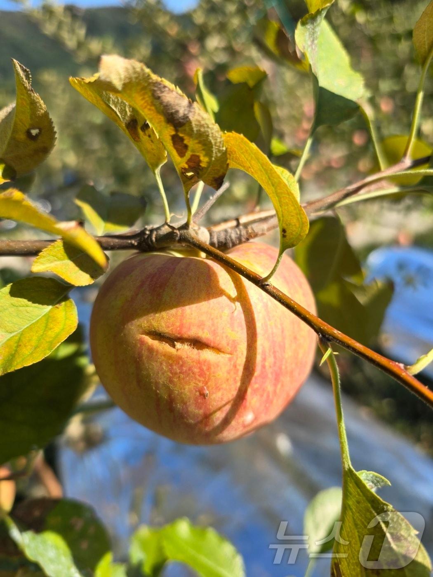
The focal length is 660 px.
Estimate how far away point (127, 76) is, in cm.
19.1
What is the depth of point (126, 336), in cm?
25.2
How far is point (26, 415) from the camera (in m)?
0.322
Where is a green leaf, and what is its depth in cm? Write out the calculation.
Pixel: (168, 119)
Opposite edges: (105, 56), (224, 176)
Span in pixels = √((224 - 105)² + (176 - 56)²) = 169 px
Real span ≈ 5.4 cm
Distance from the camera = focal length · real span / span in pixels = 660 · 5.4 / 169 = 21.1 cm
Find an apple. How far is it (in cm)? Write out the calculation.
Pixel: (201, 343)
Opposite edges: (90, 337), (313, 348)
Span in pixels = √((313 - 90)² + (348 - 337)²) = 223 px
Real span ≈ 8.7 cm
Distance from the camera = focal length · real span / span in pixels = 660 · 8.7 / 223 = 25.7 cm
